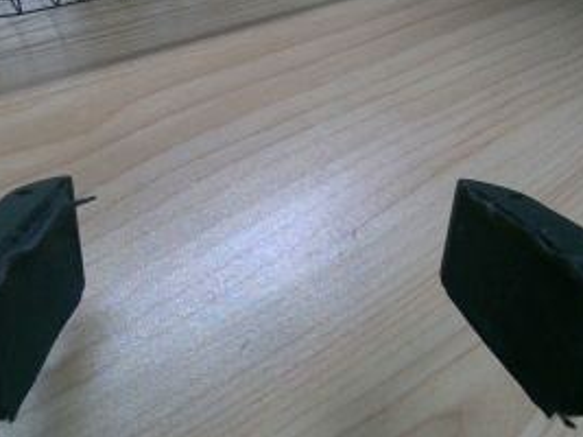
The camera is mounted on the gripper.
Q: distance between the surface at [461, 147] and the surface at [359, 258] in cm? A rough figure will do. Roughly 7 cm.
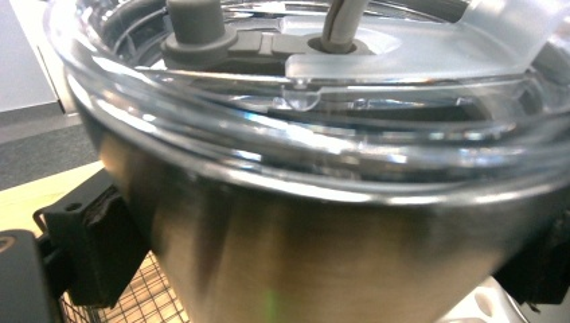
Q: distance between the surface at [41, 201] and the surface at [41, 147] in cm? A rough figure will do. Roughly 127 cm.
